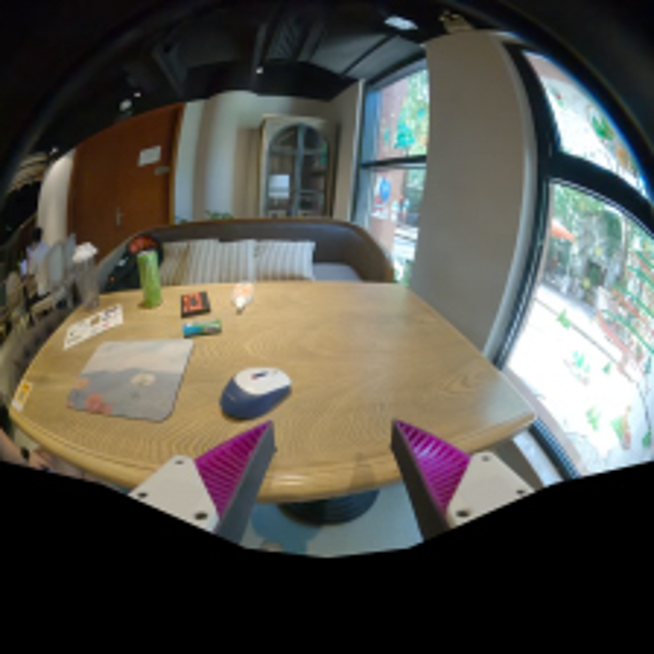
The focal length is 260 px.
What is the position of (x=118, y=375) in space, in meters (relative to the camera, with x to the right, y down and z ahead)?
(-0.389, 0.091, 0.345)

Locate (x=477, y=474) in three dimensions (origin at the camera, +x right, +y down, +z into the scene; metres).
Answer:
(0.062, 0.062, 0.078)

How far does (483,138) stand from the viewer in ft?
2.464

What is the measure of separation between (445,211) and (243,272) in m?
1.126

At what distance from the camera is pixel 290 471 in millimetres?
260

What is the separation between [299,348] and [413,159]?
5.731 feet

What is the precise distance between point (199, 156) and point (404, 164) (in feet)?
7.734

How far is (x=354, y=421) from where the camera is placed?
1.102 feet

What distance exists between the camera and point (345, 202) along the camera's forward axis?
2418 mm

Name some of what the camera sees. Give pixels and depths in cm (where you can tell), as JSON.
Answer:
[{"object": "grey upholstered sofa", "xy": [267, 232], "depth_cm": 156.7}, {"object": "white wall", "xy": [211, 147], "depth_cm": 220.9}, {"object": "ceiling", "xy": [264, 54]}, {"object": "brown wooden door", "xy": [124, 176]}, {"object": "arched glazed doorway", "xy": [296, 164], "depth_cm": 235.1}]

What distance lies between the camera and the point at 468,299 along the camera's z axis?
107.5cm

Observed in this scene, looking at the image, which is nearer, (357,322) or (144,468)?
(144,468)

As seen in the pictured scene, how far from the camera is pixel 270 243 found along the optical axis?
151.0cm

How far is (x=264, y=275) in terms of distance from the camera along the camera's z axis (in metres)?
1.336

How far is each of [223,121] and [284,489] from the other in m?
3.413

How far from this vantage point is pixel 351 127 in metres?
2.040

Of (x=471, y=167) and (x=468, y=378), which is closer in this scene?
(x=468, y=378)

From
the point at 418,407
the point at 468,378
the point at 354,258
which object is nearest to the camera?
the point at 418,407
